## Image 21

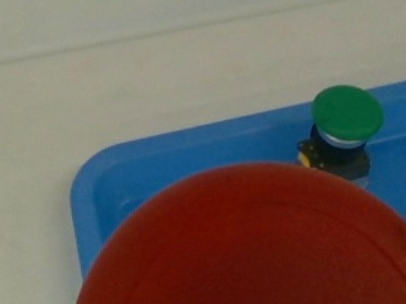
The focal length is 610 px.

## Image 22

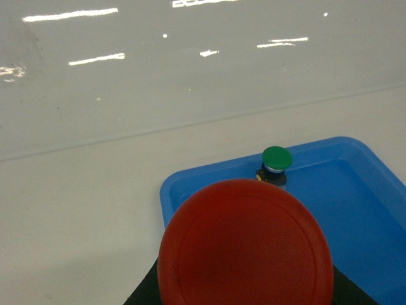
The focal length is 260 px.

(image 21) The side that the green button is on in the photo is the right.
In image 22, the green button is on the right.
